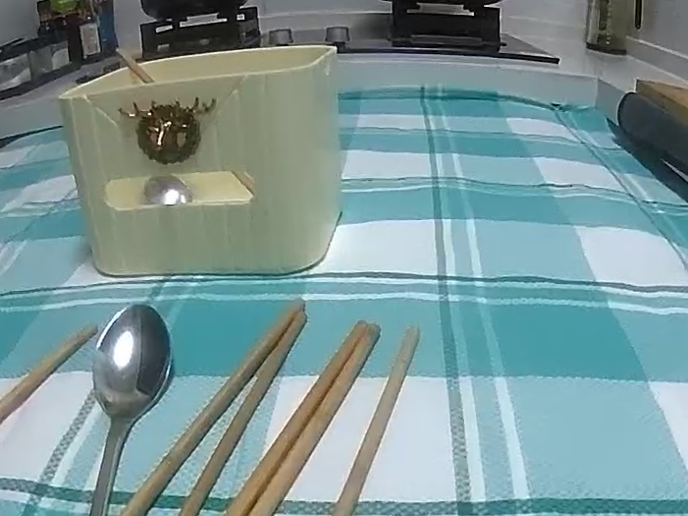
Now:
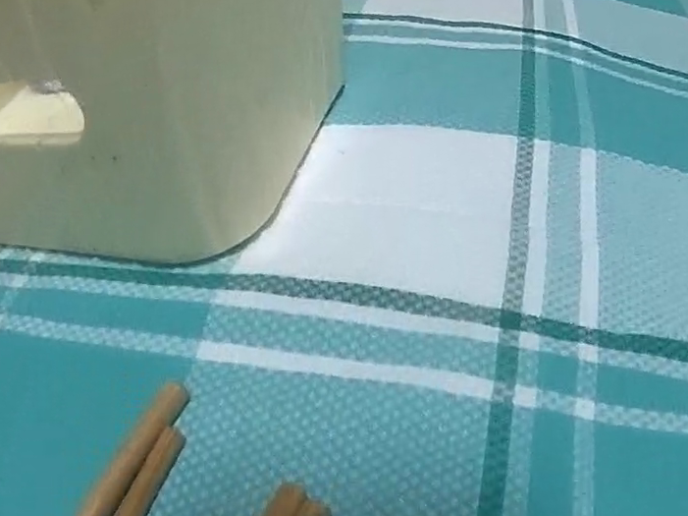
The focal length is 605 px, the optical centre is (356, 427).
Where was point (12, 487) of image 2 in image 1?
[215, 346]
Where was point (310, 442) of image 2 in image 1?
[362, 317]
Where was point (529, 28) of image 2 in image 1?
[435, 178]
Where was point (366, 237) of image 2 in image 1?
[369, 260]
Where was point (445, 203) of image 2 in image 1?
[403, 247]
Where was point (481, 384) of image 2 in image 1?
[432, 297]
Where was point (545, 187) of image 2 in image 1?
[449, 238]
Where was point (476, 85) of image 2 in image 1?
[410, 205]
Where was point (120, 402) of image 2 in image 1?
[268, 315]
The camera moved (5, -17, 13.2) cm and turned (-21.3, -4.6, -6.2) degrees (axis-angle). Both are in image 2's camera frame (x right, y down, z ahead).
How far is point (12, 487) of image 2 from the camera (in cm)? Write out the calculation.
Same point in image 1: (215, 346)
Lens distortion: too large to triangulate
Estimated depth ≈ 13.6 cm
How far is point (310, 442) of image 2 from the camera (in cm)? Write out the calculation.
Same point in image 1: (362, 317)
Lens distortion: small
Without the rotation = (362, 317) rotated by (21.3, 4.6, 6.2) degrees = (443, 58)
Shift in y = 58 - 442 = -384 px
Pixels from centre = 58 - 427 = -369 px
Depth = (focal length · move down - pixels from centre · move ahead) / shift = (605 · (-17) - (-369) · 13.2) / (-384) = (-10285 - (-4870.8)) / (-384) = -5414.2 / (-384) = 14.1 cm
